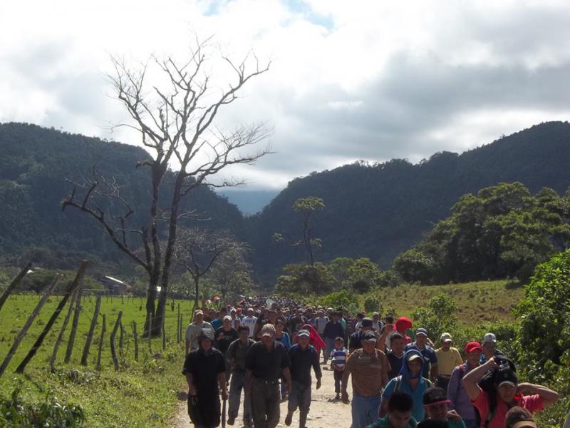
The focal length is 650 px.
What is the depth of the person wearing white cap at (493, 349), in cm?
788.3
